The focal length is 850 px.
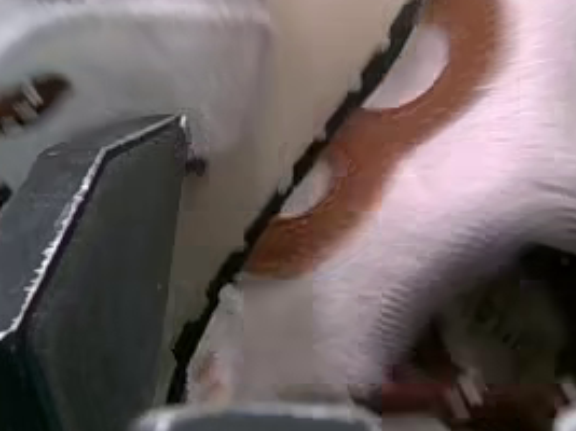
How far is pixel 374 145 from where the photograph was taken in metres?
0.105

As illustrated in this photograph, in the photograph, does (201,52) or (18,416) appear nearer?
(18,416)

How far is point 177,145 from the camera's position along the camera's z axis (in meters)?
0.104

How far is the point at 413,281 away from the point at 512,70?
0.029 metres

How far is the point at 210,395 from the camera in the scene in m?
0.106

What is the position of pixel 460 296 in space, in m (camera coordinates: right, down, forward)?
(0.019, 0.009, 0.093)

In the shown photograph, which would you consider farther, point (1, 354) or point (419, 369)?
point (419, 369)

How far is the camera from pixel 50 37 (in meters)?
0.104

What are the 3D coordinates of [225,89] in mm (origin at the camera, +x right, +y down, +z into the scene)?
(-9, -18, 124)

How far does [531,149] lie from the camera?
0.095 metres

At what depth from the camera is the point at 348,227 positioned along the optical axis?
101 millimetres

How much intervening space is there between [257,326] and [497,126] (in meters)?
0.037

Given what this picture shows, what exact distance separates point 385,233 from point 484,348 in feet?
0.055

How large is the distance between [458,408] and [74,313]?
0.129 feet

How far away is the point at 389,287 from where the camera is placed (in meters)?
0.096

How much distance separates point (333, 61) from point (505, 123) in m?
0.046

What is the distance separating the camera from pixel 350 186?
0.341 ft

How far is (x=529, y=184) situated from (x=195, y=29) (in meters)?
0.050

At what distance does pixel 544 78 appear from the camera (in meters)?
0.099

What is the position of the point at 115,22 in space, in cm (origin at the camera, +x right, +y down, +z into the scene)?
(-2.2, -2.5, 10.8)

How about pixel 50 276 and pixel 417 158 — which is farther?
pixel 417 158
